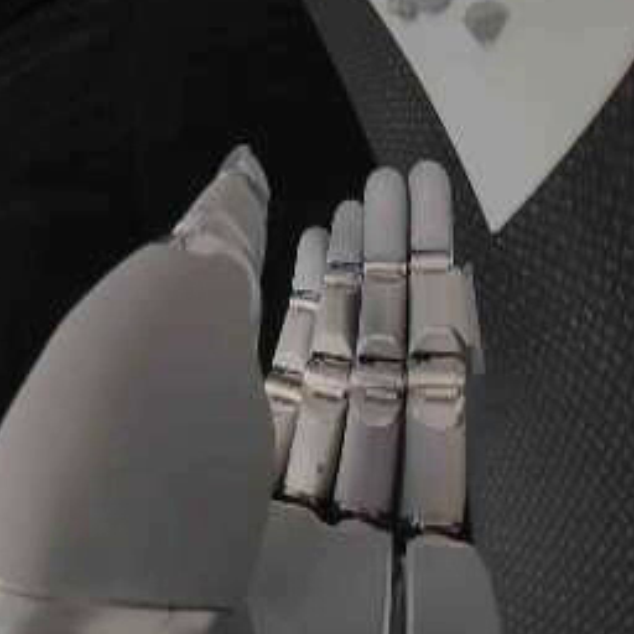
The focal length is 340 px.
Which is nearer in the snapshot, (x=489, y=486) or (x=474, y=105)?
(x=474, y=105)

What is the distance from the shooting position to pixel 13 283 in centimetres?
63.1

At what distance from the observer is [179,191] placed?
759mm

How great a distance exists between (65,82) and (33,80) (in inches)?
7.19

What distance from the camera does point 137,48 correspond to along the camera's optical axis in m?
0.89

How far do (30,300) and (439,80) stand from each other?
0.88 m

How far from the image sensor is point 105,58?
0.87m

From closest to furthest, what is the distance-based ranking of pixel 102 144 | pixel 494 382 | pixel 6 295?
1. pixel 494 382
2. pixel 6 295
3. pixel 102 144

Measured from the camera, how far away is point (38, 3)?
93.6 cm

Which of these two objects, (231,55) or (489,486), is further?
(231,55)

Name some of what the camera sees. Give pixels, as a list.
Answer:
- board (593, 53)

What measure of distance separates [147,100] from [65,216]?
36.9cm

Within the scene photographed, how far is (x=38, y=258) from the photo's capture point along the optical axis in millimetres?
659

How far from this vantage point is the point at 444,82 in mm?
247

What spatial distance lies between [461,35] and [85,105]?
106.9 centimetres

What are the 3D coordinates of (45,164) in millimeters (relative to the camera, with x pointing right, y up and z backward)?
(-763, 363, -734)

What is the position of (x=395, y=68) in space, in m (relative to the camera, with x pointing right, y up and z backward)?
(0.092, 0.201, -0.323)

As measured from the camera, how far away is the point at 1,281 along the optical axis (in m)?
0.63
